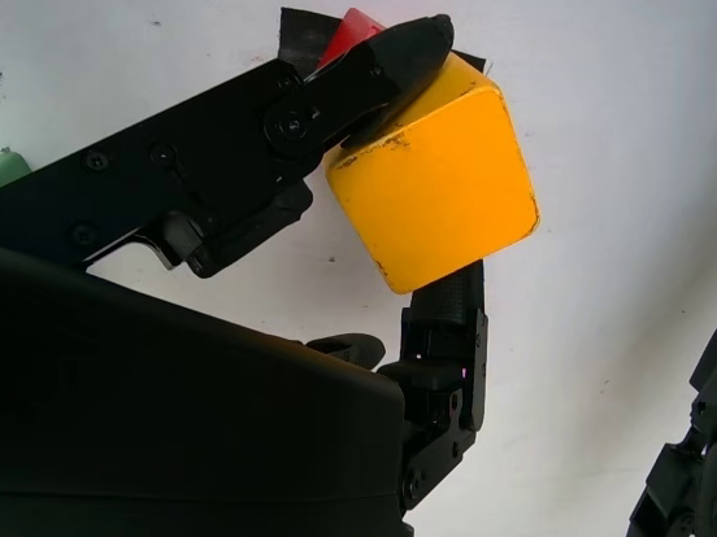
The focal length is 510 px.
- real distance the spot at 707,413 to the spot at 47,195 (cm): 22.2
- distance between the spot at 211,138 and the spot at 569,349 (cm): 30.2
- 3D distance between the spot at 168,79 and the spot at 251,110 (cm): 13.6
